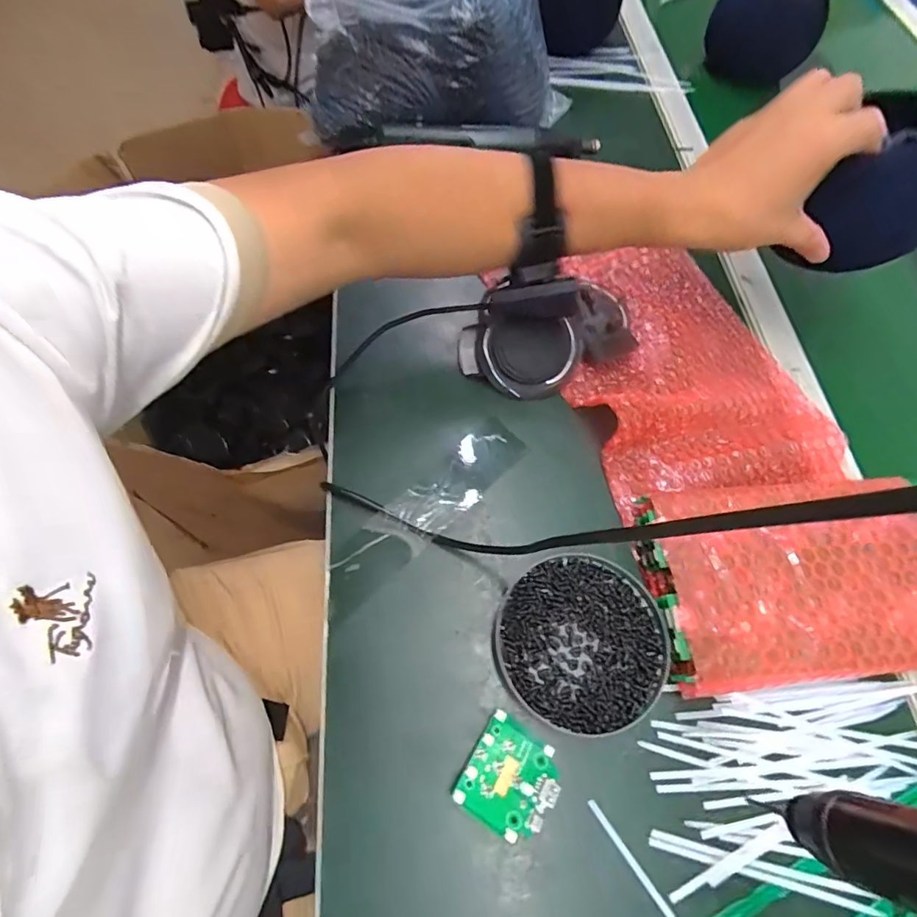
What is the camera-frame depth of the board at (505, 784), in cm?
30.8
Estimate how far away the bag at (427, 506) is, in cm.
38.9
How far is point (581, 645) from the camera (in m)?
0.333
